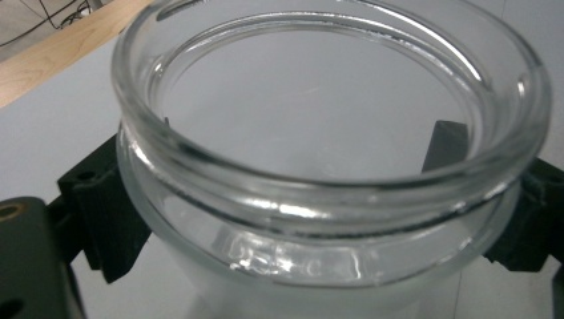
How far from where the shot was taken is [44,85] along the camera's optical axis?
0.228m

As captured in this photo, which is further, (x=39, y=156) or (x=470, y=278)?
(x=39, y=156)

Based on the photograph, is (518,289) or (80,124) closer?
(518,289)

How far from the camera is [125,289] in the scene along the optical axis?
0.130 meters

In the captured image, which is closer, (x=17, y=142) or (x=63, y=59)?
(x=17, y=142)

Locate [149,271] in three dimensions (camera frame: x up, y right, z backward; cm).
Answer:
(-5.3, -6.2, -13.5)

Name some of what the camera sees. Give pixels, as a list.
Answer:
- jar (319, 165)

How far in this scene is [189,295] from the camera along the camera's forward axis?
12.8 centimetres

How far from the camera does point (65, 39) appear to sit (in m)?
0.293

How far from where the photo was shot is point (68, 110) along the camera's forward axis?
0.682 feet

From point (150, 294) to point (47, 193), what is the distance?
9.5cm

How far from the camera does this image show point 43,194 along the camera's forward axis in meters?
0.165

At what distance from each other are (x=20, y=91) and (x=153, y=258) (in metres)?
0.215

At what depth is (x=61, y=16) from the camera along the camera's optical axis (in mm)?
1452

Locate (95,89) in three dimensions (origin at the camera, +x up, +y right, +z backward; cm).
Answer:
(5.4, -14.3, -22.1)

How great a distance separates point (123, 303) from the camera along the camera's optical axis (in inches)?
4.97

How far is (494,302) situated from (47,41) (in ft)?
1.348
